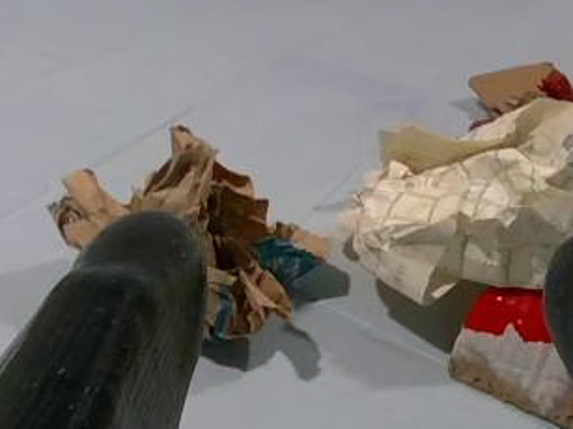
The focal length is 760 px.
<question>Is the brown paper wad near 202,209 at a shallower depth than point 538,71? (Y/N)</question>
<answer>Y.</answer>
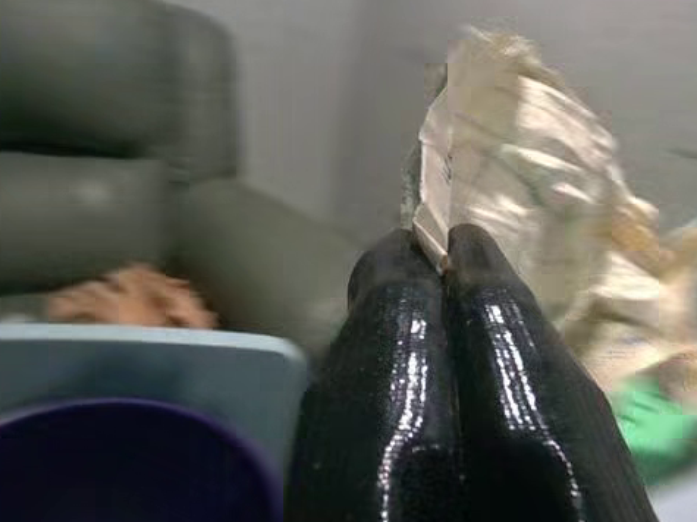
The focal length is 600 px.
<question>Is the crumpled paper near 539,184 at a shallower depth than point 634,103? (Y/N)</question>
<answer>Y.</answer>
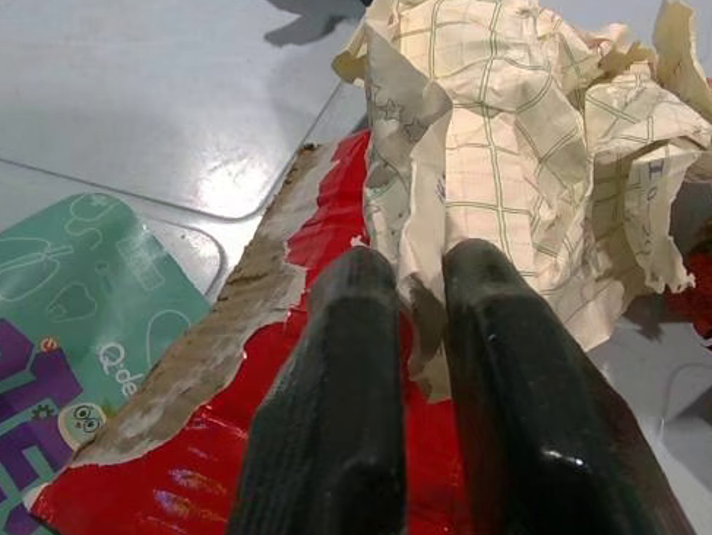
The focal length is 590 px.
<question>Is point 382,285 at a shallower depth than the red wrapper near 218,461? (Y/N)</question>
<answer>Y.</answer>
